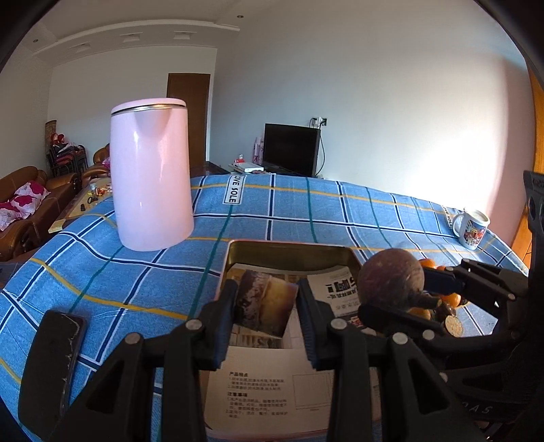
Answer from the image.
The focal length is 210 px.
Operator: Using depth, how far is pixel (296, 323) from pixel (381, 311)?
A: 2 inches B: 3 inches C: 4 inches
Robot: C
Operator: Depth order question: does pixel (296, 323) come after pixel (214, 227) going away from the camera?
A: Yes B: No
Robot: B
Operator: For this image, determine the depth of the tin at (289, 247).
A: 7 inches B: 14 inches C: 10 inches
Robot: C
